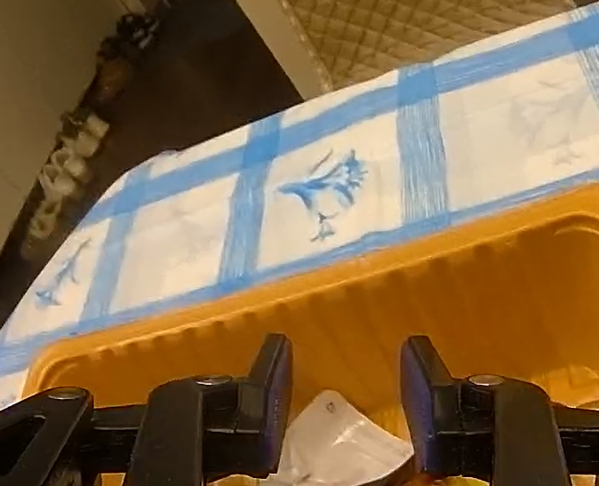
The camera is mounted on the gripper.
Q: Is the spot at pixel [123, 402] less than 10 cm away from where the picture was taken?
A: no
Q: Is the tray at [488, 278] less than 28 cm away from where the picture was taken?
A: yes
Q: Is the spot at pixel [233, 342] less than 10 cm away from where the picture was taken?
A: no
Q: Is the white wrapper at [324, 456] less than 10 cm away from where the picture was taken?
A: no
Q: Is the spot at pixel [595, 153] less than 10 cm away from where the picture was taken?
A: no
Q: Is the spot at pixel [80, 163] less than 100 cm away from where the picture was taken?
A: no
